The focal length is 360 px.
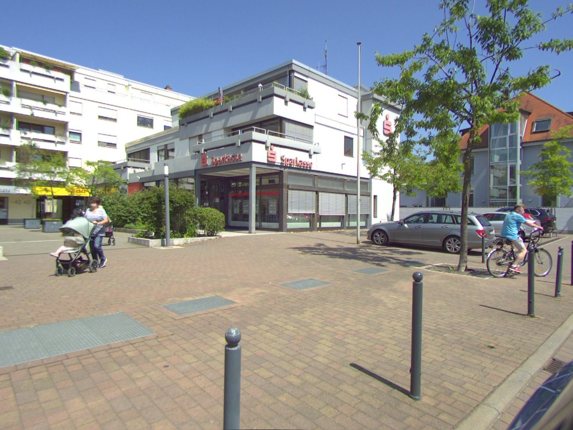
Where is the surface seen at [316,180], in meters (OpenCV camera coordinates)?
(1.75, -1.99, 21.14)

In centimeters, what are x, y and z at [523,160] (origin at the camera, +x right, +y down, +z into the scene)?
(1962, -438, 3075)

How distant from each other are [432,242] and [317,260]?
18.1 feet

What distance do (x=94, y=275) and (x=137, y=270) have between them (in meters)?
0.89

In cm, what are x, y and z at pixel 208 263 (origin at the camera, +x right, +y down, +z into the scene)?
(-199, 117, 893)

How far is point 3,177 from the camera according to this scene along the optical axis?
28459mm

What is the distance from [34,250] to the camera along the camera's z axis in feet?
36.8

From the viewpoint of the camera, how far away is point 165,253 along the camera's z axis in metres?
10.8

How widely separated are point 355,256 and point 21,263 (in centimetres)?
891

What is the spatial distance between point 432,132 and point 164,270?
30.8 ft

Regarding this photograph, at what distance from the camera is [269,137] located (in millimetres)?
18141

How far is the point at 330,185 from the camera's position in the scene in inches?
881

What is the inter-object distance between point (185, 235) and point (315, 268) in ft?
25.9

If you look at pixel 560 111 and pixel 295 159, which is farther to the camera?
pixel 560 111

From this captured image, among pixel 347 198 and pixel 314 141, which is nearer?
pixel 314 141

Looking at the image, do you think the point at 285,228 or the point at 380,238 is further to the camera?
the point at 285,228

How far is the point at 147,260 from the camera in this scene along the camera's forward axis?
29.5 ft

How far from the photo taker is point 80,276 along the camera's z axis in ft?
22.1

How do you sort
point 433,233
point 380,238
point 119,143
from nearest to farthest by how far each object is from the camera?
point 433,233
point 380,238
point 119,143

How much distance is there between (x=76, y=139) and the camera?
34.2 metres

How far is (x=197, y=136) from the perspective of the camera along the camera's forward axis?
24.3 metres

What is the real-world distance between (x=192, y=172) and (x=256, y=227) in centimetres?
493

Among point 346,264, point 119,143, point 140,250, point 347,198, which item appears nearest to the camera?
point 346,264
